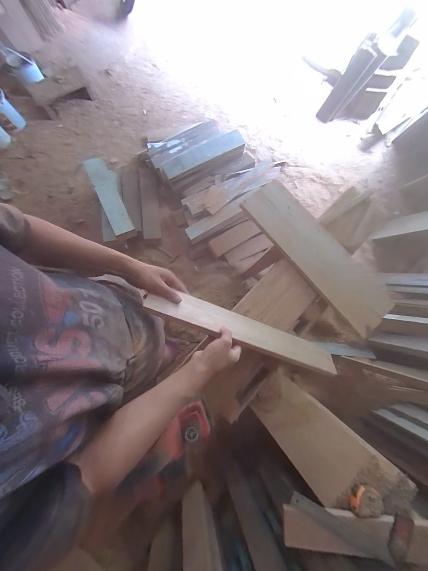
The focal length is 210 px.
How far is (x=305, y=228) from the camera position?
651mm

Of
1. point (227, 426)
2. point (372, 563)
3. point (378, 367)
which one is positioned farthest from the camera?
point (227, 426)

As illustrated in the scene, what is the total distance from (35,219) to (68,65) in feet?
6.668

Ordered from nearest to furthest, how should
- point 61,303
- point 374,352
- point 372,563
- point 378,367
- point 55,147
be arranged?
1. point 61,303
2. point 372,563
3. point 378,367
4. point 374,352
5. point 55,147

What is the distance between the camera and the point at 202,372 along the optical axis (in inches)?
15.53

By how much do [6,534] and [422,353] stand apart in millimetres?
1156

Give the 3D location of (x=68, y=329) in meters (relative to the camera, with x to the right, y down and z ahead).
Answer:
(-0.186, 0.056, 0.262)

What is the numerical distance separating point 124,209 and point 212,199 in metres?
0.546

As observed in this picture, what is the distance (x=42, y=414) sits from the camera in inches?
7.64

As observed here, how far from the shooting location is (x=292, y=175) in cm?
155.2

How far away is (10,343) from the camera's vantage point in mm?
191

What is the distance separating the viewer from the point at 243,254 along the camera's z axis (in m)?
1.379

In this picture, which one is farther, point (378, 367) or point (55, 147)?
point (55, 147)

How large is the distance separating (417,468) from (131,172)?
2.048 meters

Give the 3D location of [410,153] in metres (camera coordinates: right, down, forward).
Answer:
(1.399, -0.939, 1.457)

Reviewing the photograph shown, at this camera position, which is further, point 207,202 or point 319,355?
point 207,202

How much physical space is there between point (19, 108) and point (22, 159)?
1.551 feet

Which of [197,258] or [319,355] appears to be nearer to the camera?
[319,355]

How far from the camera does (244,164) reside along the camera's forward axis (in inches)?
58.70

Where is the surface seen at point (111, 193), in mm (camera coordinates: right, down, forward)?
(-622, -561, 1248)

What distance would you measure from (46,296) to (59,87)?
205.5cm

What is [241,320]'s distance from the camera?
54.2 cm

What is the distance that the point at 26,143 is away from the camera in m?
1.459
